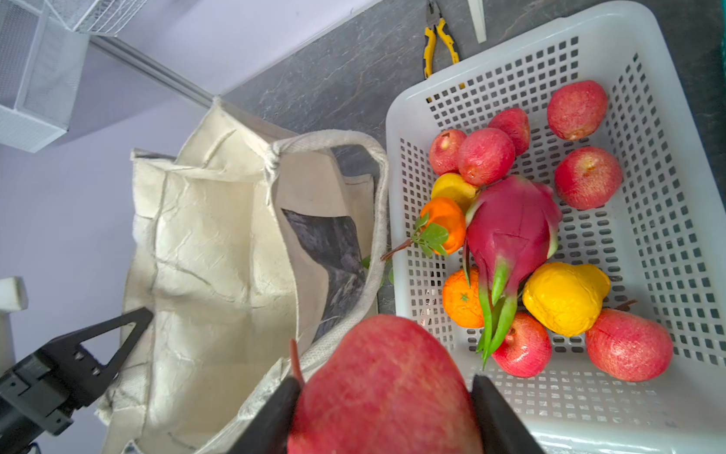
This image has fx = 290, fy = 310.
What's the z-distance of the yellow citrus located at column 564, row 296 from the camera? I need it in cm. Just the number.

25.0

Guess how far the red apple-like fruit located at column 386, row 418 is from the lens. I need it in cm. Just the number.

7.3

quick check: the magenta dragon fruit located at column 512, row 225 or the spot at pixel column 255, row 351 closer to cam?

magenta dragon fruit located at column 512, row 225

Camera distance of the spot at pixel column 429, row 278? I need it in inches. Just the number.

13.9

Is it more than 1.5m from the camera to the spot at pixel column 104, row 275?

No

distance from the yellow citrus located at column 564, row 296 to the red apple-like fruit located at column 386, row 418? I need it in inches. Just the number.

9.8

